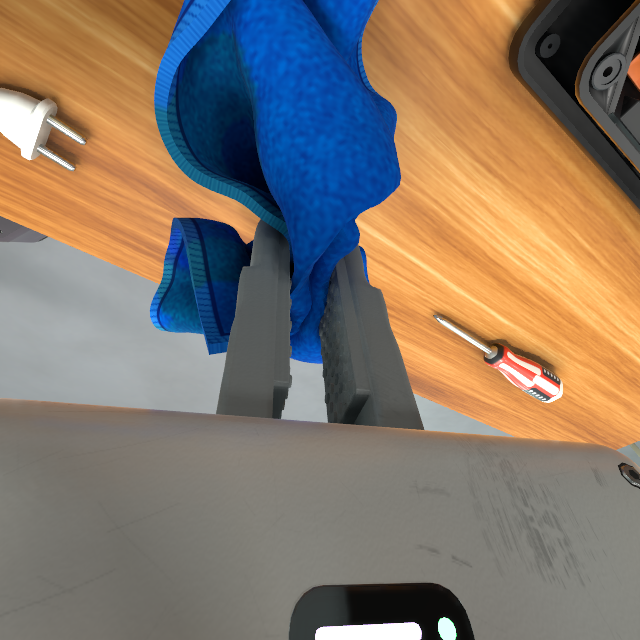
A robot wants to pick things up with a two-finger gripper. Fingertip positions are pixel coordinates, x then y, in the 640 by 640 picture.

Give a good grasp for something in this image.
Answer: [[476, 365], [515, 337]]

